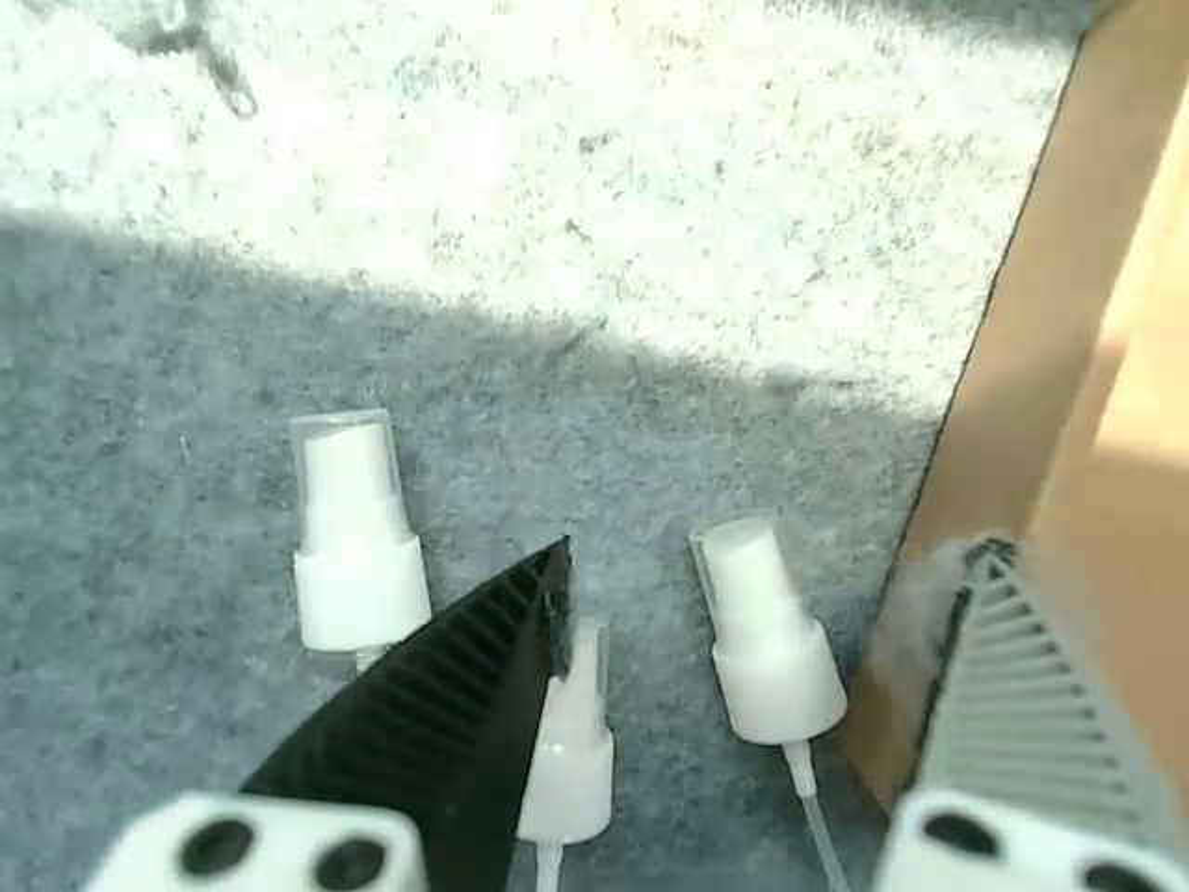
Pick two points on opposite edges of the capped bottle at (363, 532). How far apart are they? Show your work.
Actual size: about 1.8 cm
Edges: (301, 539), (408, 528)
Size in pixels = sqrt((408 - 301)^2 + (539 - 528)^2) = 108 px
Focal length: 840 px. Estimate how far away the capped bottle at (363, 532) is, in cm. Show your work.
Distance from the camera = focal length * actual size / size in pixels = 840 * 1.8 / 108 = 14.0 cm
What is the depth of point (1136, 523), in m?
0.167
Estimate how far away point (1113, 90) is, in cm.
13.7
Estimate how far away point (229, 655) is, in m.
0.170
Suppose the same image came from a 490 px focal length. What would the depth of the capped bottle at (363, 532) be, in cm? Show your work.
Distance from the camera = focal length * actual size / size in pixels = 490 * 1.8 / 108 = 8.2 cm
